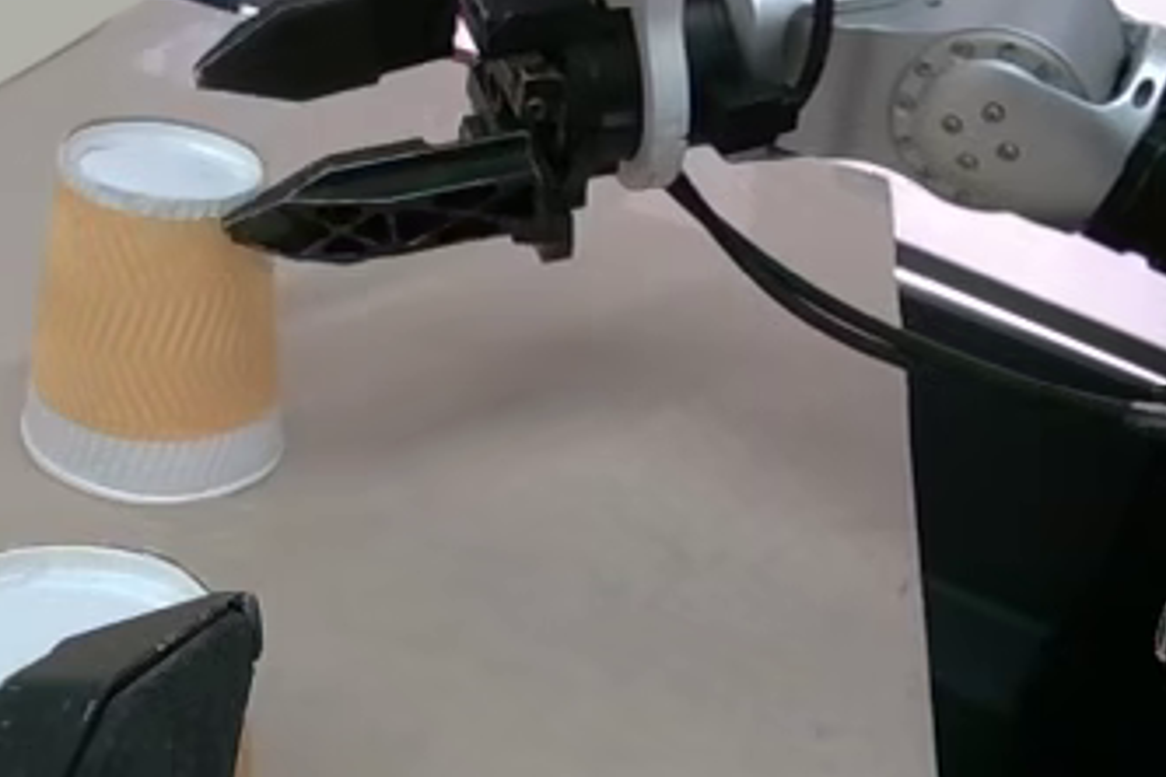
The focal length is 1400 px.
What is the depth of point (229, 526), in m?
0.361
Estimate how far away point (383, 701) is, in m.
0.321
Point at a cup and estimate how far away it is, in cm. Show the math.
Pixel: (152, 404)
Opposite edges: (152, 120), (152, 502)
Size in pixels = 502 - 120 = 382 px
Physical size ≈ 10.0 cm
Depth = focal length * physical size / size in pixels = 1400 * 10.0 / 382 = 36.6 cm
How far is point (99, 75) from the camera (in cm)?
60.5
